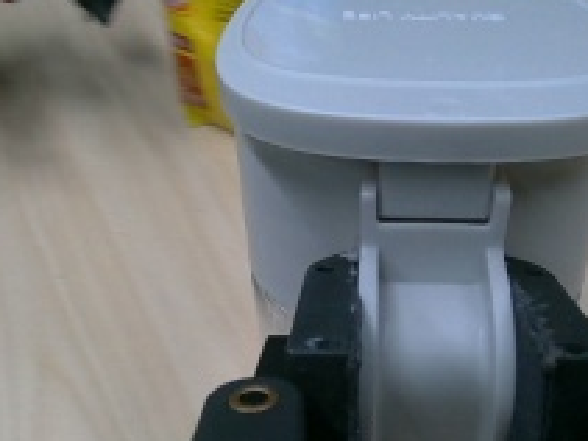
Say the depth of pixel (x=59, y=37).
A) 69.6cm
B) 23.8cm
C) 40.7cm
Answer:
C
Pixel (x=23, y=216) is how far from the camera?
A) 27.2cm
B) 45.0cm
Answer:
A
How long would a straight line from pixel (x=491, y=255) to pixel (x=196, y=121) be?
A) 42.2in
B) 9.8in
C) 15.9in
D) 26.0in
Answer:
B
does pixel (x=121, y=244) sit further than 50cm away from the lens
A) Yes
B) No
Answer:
B
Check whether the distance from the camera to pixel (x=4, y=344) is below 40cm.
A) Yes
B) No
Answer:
A
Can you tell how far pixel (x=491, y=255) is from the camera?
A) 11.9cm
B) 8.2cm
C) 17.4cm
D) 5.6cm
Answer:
B
